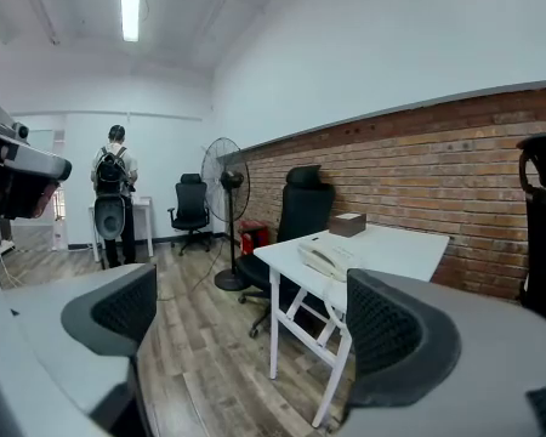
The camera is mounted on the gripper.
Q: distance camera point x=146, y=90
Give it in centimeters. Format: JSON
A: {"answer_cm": 212}
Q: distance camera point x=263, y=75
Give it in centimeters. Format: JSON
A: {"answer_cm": 159}
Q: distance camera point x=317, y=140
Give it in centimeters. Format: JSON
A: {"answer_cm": 142}
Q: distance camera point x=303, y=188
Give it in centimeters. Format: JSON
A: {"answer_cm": 148}
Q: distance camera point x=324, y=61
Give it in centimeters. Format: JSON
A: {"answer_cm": 104}
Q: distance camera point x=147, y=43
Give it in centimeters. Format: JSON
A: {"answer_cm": 162}
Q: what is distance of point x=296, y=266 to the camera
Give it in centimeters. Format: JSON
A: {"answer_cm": 68}
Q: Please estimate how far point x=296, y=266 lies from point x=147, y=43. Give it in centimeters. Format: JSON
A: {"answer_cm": 356}
